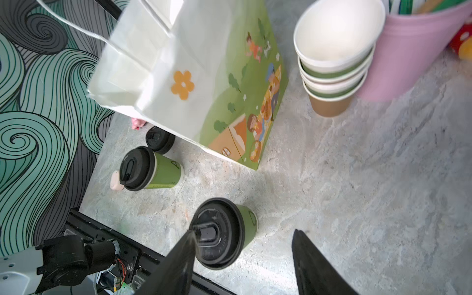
Query: If a push sent the cup sliding away from the black lid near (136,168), which direction would it head from the camera's viewpoint, right or left?
Result: right
Query: To make more packing room between the gripper and the black lid, which direction should the black lid be pushed, as seen from the camera, left or right?
Result: left
Query: With equal real widths, which would appear narrower in the image: the black lid or the cup?
Result: the black lid
